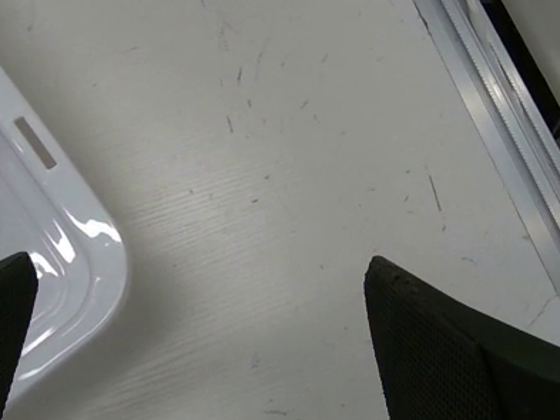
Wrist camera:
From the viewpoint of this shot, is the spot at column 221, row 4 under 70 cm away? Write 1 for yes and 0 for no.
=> 1
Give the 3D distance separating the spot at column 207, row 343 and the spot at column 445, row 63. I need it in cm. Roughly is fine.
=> Around 30 cm
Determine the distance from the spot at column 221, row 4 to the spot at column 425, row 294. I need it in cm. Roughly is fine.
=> Around 43 cm
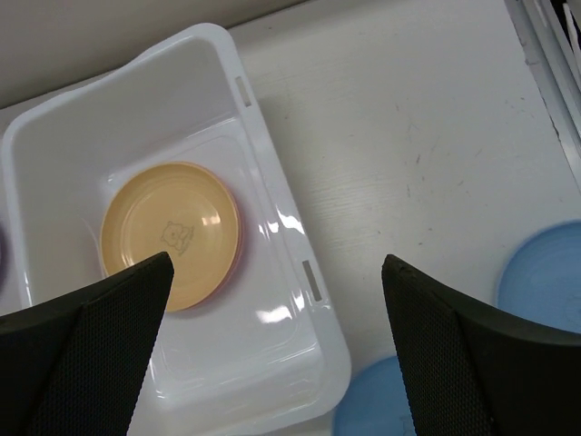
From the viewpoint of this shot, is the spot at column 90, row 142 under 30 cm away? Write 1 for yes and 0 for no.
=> 0
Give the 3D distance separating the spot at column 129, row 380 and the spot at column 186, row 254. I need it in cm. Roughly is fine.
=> Around 38 cm
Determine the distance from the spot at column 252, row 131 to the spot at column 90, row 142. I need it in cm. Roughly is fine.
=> Around 27 cm
